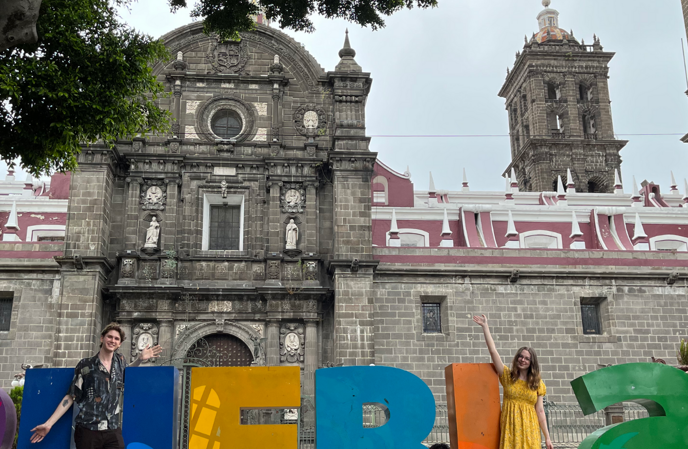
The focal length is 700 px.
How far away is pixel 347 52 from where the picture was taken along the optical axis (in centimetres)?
2080

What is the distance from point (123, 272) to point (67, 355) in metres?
2.62

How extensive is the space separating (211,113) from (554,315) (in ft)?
36.6

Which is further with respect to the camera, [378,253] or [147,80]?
[378,253]

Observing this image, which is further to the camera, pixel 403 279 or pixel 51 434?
pixel 403 279

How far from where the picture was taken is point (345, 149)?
1943cm

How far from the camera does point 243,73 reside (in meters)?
20.6

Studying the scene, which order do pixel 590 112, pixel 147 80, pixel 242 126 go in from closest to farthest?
1. pixel 147 80
2. pixel 242 126
3. pixel 590 112

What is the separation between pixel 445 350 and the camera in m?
18.4

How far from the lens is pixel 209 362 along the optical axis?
17797 millimetres

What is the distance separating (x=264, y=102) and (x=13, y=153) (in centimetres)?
1210

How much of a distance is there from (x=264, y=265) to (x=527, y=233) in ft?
33.5

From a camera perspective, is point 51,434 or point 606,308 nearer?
point 51,434

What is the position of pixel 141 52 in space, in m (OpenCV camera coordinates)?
(-2.71, -2.30, 9.42)

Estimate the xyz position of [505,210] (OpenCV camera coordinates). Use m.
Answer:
(5.62, -0.49, 24.45)

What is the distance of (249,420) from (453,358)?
5.53 meters

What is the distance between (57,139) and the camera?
28.5ft

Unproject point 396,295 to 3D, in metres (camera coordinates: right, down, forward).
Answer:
(1.41, 1.91, 18.65)

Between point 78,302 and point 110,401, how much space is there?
12923mm

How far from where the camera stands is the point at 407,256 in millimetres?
19045

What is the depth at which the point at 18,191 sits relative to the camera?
83.2 ft

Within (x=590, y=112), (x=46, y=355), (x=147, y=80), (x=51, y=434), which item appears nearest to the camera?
(x=51, y=434)

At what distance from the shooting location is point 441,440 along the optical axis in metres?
15.9
